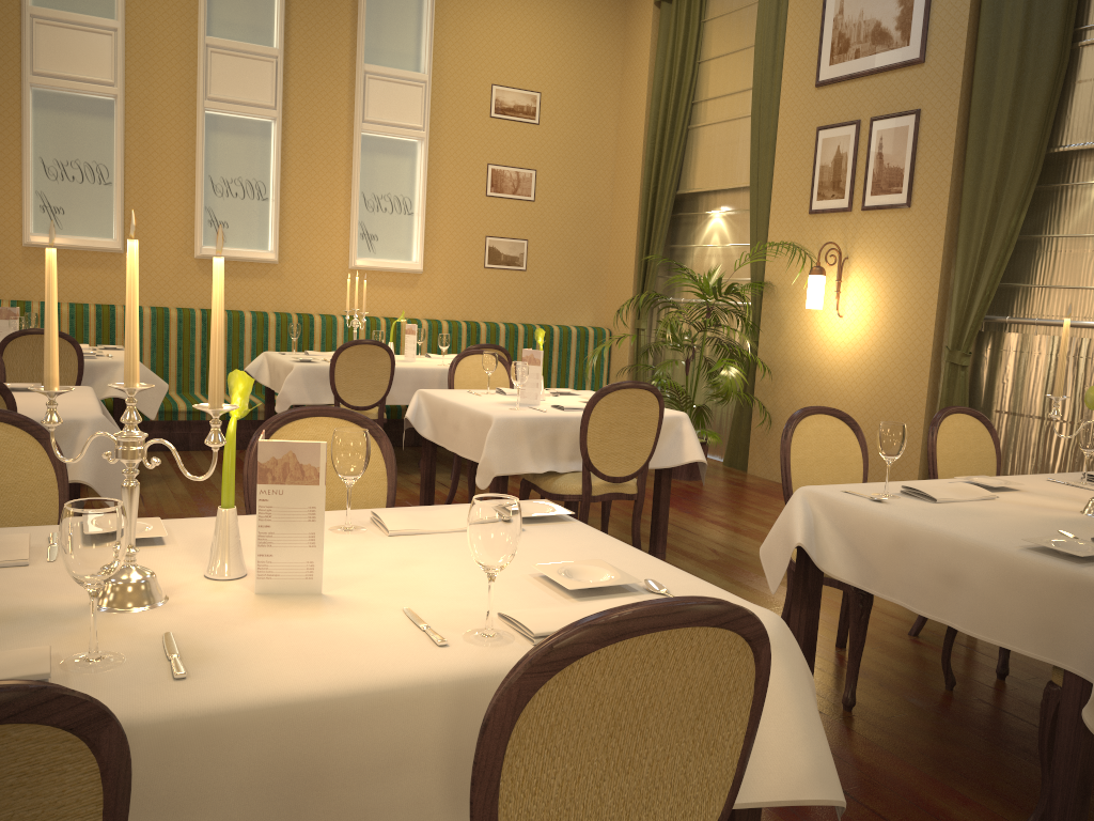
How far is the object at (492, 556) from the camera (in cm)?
150.9
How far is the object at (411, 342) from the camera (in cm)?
708.4
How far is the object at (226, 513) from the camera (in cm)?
177.9
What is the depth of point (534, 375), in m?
4.769
